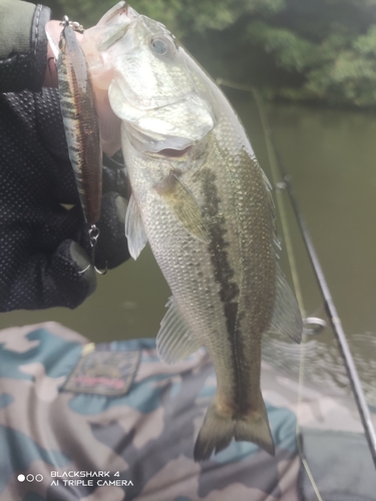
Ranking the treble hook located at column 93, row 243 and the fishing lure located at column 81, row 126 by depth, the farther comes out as the treble hook.
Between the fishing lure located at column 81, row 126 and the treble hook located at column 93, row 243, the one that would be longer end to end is the fishing lure.
